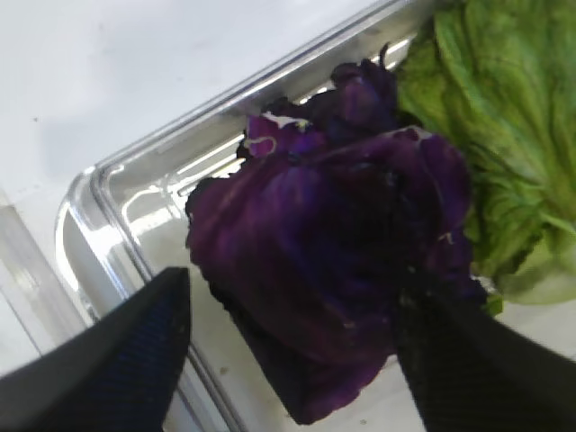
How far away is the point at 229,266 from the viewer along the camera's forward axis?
0.154 meters

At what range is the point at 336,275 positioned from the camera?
150 mm

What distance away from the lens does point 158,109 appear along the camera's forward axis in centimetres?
19.0

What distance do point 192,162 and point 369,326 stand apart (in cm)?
9.6

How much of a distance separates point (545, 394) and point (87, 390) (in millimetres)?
64

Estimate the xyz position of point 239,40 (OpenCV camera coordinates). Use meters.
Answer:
(-0.021, -0.066, 0.187)

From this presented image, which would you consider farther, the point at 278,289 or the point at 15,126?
the point at 15,126

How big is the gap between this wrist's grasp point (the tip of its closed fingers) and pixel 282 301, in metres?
0.034

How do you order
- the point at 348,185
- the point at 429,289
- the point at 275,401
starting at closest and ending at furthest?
the point at 429,289, the point at 348,185, the point at 275,401

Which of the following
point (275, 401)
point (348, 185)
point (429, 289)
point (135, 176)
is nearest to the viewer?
point (429, 289)

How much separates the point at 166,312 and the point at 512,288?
142mm

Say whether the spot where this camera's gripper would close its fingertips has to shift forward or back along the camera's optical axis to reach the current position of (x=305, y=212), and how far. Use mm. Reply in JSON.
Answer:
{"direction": "forward", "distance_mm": 24}

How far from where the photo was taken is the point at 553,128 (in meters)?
0.162

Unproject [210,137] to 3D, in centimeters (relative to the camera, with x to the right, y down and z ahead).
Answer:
(-3.1, -2.3, 17.5)

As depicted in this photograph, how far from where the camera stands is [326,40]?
16.0 cm

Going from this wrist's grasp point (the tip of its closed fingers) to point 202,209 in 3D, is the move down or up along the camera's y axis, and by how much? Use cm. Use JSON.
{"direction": "up", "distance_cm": 2.3}

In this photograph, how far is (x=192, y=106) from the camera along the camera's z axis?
0.189 m

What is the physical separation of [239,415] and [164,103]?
0.138m

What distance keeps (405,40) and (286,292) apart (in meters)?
0.105

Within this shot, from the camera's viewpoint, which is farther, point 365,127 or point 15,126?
point 15,126

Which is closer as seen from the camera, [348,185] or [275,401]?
[348,185]

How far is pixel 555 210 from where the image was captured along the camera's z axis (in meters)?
0.173

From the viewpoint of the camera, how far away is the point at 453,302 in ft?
0.308

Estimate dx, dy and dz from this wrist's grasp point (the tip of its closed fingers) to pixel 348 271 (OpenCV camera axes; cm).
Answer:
(1.9, -0.2, 3.0)

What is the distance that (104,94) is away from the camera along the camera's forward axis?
191mm

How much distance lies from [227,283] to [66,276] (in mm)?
80

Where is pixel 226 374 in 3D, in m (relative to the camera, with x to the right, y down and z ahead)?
(-0.027, 0.077, 0.191)
